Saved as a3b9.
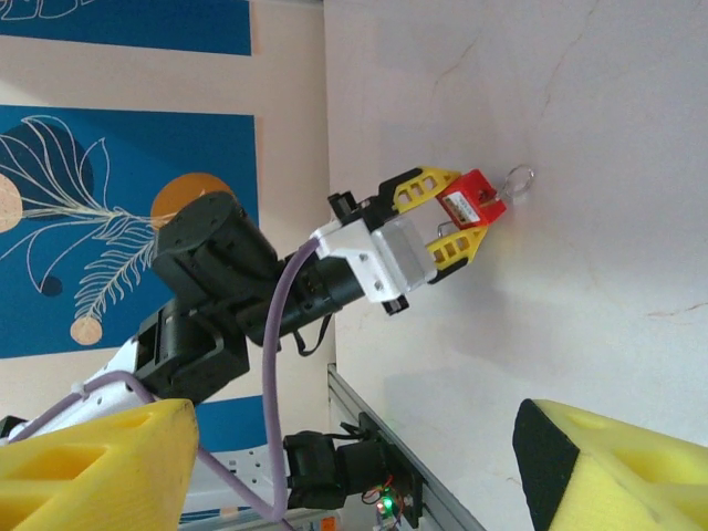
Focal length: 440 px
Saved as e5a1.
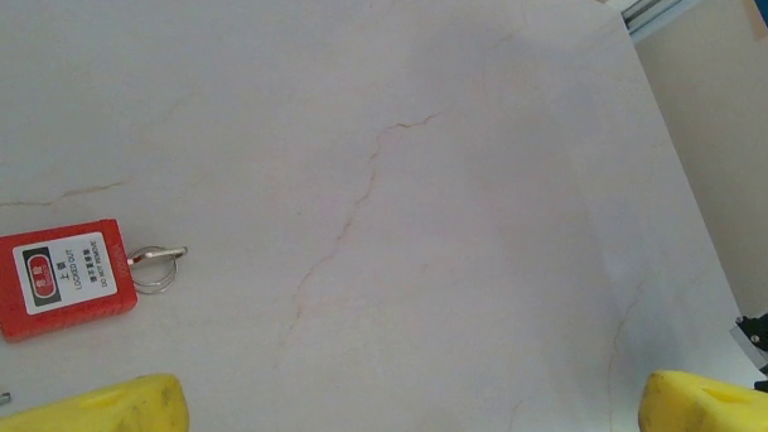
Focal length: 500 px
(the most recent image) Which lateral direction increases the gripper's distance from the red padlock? right
